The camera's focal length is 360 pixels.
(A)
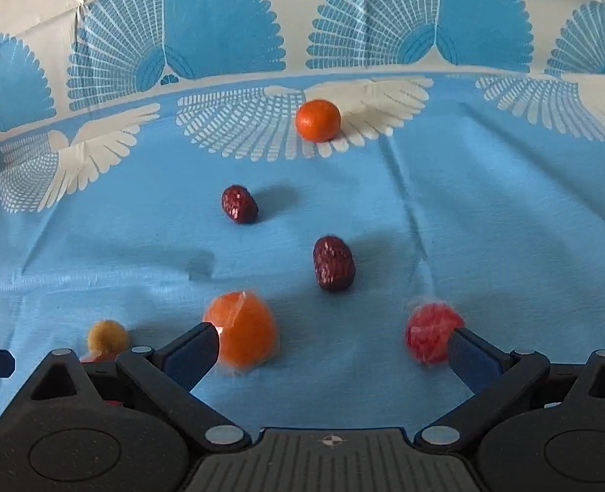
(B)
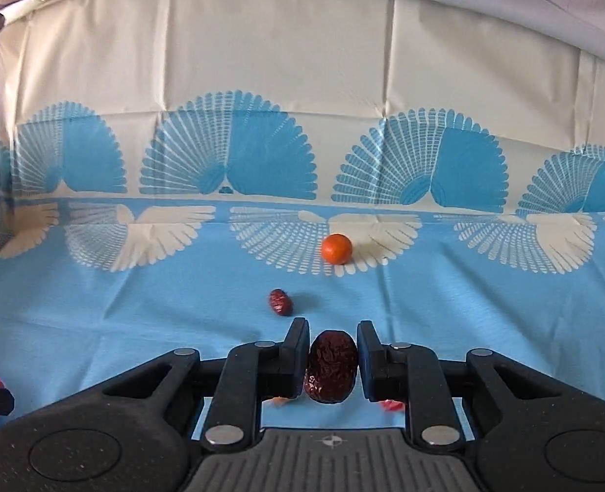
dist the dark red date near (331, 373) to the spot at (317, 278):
0.300 meters
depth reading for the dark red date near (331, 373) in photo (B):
0.121 meters
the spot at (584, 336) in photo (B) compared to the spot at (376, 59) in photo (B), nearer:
the spot at (584, 336) in photo (B)
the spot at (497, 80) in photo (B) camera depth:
0.437 meters
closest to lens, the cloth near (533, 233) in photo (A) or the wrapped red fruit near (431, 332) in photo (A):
the wrapped red fruit
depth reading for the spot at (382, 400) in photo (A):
0.161 meters
